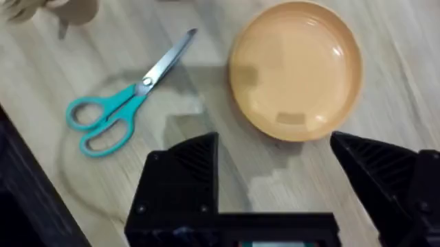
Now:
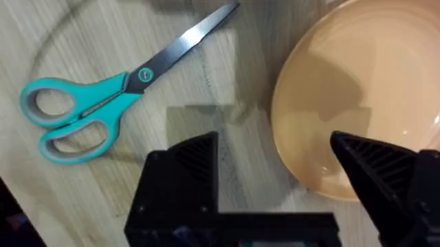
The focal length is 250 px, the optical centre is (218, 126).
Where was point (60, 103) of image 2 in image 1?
[92, 113]
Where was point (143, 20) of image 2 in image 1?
[141, 51]
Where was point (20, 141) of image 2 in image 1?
[64, 148]
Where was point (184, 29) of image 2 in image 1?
[168, 51]
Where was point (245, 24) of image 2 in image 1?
[205, 42]
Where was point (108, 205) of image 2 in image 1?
[132, 187]
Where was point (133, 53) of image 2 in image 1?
[137, 72]
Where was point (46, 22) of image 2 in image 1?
[79, 63]
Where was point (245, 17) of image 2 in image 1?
[204, 38]
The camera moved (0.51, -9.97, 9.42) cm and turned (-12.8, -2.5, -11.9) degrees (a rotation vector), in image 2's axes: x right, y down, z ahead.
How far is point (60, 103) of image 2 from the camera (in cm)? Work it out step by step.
Same point in image 1: (92, 113)
Lens distortion: small
Corrected for the turn = (92, 113) rotated by (12.8, 2.5, 11.9) degrees = (111, 31)
Parallax in y = 31 - 103 = -72 px
Pixels from centre = 31 - 126 = -95 px
Depth = (focal length * move down - pixels from centre * move ahead) / parallax = (250 * (-9.97) - (-95) * 9.42) / (-72) = (-2492.5 - (-894.9)) / (-72) = -1597.6 / (-72) = 22.2 cm
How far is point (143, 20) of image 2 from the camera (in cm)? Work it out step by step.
Same point in image 1: (141, 51)
Lens distortion: small
Corrected for the turn = (141, 51) rotated by (12.8, 2.5, 11.9) degrees = (170, -29)
Parallax in y = -29 - 20 = -49 px
Pixels from centre = -29 - 126 = -155 px
Depth = (focal length * move down - pixels from centre * move ahead) / parallax = (250 * (-9.97) - (-155) * 9.42) / (-49) = (-2492.5 - (-1460.1)) / (-49) = -1032.4 / (-49) = 21.1 cm
